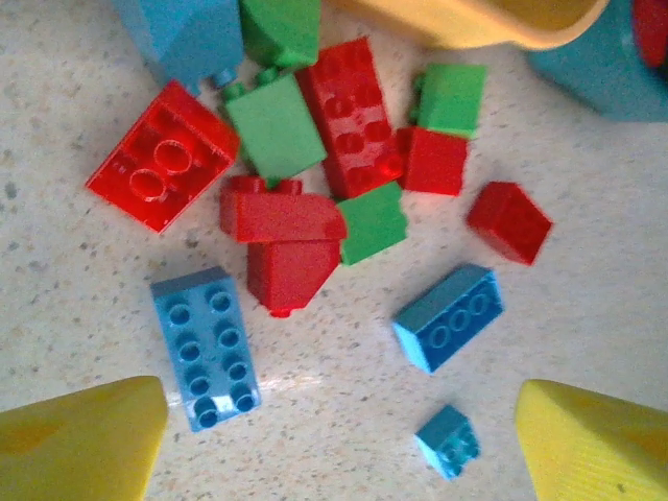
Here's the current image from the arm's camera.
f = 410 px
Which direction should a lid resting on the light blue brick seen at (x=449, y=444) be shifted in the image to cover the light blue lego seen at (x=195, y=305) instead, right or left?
left

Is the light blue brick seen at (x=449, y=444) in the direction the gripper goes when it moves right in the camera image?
yes

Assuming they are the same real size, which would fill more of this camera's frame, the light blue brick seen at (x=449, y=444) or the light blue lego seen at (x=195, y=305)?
the light blue lego

